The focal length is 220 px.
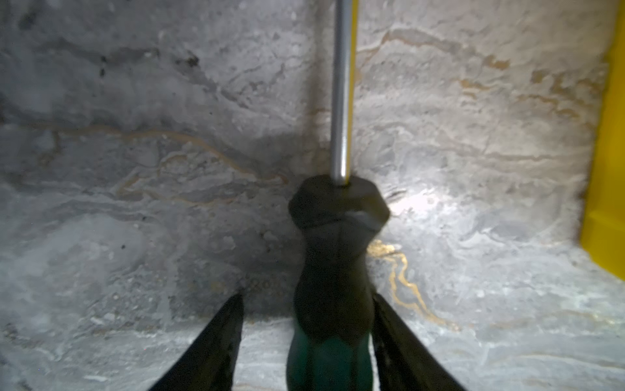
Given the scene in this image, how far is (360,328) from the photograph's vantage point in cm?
7.0

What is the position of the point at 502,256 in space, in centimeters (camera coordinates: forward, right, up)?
(8.7, 7.7, -2.5)

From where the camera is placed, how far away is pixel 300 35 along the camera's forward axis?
6.5 cm

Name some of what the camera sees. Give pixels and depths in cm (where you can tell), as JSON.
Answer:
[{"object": "table", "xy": [135, 168], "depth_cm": 7.8}, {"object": "screwdriver", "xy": [333, 271]}]

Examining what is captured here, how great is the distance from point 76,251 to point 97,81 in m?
0.065

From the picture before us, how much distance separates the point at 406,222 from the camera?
83 millimetres

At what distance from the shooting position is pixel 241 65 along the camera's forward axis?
2.65 inches

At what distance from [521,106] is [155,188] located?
0.127m

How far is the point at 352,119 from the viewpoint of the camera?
0.067m

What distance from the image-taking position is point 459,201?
0.080m

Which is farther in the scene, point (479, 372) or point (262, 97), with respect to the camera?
point (479, 372)

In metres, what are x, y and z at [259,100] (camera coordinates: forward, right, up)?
(0.070, -0.016, 0.026)

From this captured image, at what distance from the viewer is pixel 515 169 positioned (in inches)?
2.99

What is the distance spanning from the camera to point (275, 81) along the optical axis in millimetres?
69

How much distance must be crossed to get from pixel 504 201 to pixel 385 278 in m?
0.051

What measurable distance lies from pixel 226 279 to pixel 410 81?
0.097 m

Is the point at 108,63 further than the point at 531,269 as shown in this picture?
No
